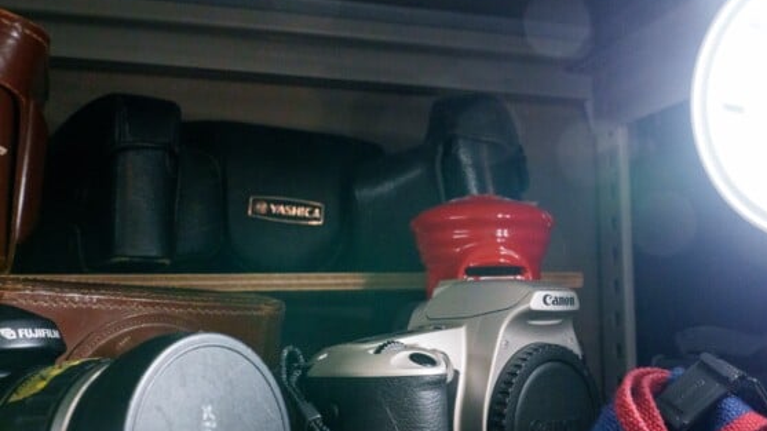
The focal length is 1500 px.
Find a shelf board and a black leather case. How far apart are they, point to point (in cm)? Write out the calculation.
Shelf board: pixel (273, 280), depth ≈ 76.1 cm
Black leather case: pixel (123, 192), depth ≈ 72.3 cm
Difference across the image ≈ 7.9 cm
Depth difference = 76.1 − 72.3 = 3.8 cm
Straight-line distance = √(difference across the image² + depth difference²) = √(7.9² + 3.8²) = 8.8 cm
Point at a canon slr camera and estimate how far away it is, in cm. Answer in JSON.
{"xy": [449, 402], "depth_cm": 64.0}
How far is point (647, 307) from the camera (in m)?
0.889
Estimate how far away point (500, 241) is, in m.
0.749
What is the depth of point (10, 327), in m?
0.564
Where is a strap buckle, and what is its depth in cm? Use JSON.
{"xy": [707, 391], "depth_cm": 57.4}
